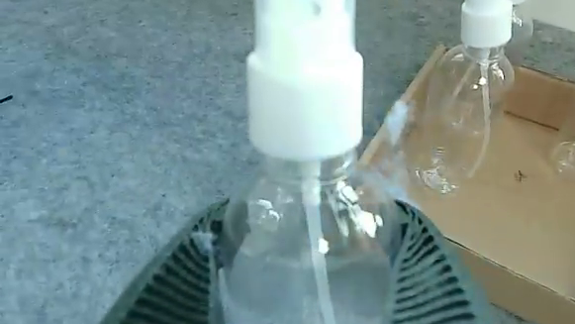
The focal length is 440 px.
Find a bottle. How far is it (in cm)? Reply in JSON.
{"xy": [473, 75], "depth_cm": 22.4}
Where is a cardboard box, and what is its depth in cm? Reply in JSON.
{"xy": [541, 237], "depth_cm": 25.8}
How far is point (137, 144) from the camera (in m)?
0.310
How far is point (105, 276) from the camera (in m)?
0.242
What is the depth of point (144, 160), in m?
0.299
